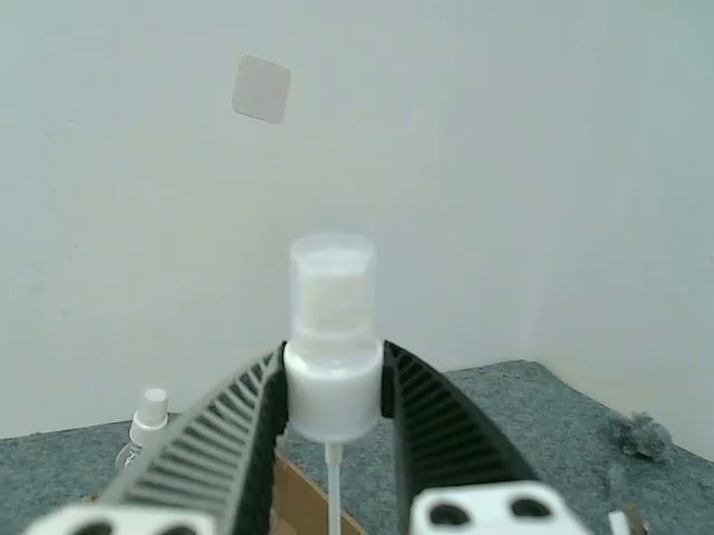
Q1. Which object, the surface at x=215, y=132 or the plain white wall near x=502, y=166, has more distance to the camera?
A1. plain white wall near x=502, y=166

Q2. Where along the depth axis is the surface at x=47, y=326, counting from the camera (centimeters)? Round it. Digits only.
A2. 49

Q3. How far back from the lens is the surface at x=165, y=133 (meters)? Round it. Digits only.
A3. 0.47

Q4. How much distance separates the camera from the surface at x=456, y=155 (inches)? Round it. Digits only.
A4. 26

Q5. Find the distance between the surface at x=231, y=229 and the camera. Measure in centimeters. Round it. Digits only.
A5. 54

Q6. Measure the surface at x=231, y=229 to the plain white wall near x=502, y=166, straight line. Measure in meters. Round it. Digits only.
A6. 0.40

